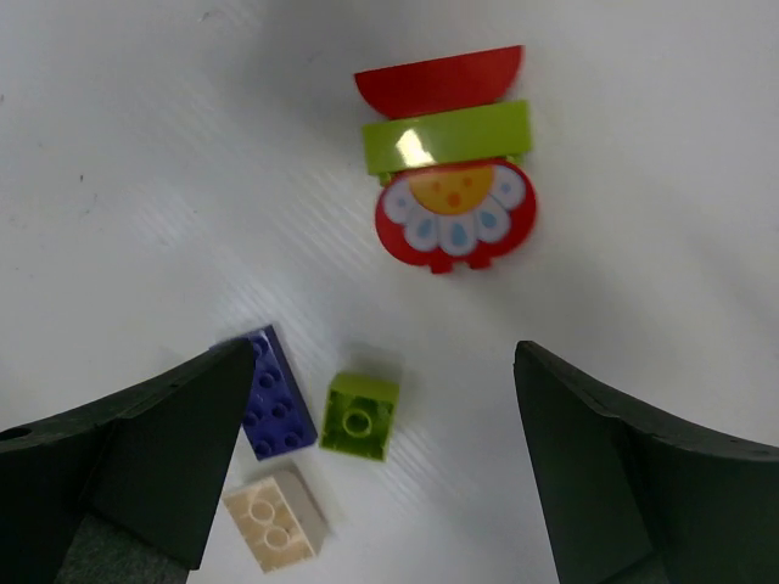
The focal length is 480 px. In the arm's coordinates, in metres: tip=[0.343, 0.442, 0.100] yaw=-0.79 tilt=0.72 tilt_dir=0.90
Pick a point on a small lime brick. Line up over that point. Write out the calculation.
Small lime brick: pixel (359, 416)
Where the gripper would land: (405, 304)
Gap right in the image ≈ -0.020 m
Gap up in the image ≈ -0.052 m
Image right, in the arm's axes = (cos(yaw), sin(yaw)) = (cos(-0.79), sin(-0.79)) = (0.704, -0.710)
Image up, in the arm's axes = (-sin(yaw), cos(yaw)) = (0.710, 0.704)
Move = gap right × image right + gap up × image up = -0.020 × (0.704, -0.710) + (-0.052) × (0.710, 0.704) = (-0.051, -0.022) m
New position = tip + move = (0.343, 0.442) + (-0.051, -0.022) = (0.292, 0.420) m
Distance to move = √((-0.051)² + (-0.022)²) = 0.056 m
Lined up before the move (within 0.02 m)? 0.056 ≥ 0.02, so no
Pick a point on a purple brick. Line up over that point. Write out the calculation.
Purple brick: pixel (270, 392)
Where the gripper would land: (405, 304)
Gap right in the image ≈ -0.064 m
Gap up in the image ≈ -0.043 m
Image right, in the arm's axes = (cos(yaw), sin(yaw)) = (cos(-0.79), sin(-0.79)) = (0.704, -0.710)
Image up, in the arm's axes = (-sin(yaw), cos(yaw)) = (0.710, 0.704)
Move = gap right × image right + gap up × image up = -0.064 × (0.704, -0.710) + (-0.043) × (0.710, 0.704) = (-0.076, 0.015) m
New position = tip + move = (0.343, 0.442) + (-0.076, 0.015) = (0.267, 0.457) m
Distance to move = √((-0.076)² + 0.015²) = 0.077 m
Lined up before the move (within 0.02 m)? 0.077 ≥ 0.02, so no
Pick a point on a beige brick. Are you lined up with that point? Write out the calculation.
Beige brick: pixel (275, 520)
Where the gripper would land: (405, 304)
Gap right in the image ≈ -0.062 m
Gap up in the image ≈ -0.106 m
Image right, in the arm's axes = (cos(yaw), sin(yaw)) = (cos(-0.79), sin(-0.79)) = (0.704, -0.710)
Image up, in the arm's axes = (-sin(yaw), cos(yaw)) = (0.710, 0.704)
Move = gap right × image right + gap up × image up = -0.062 × (0.704, -0.710) + (-0.106) × (0.710, 0.704) = (-0.119, -0.031) m
New position = tip + move = (0.343, 0.442) + (-0.119, -0.031) = (0.224, 0.411) m
Distance to move = √((-0.119)² + (-0.031)²) = 0.123 m
Lined up (within 0.02 m)? 0.123 ≥ 0.02, so no
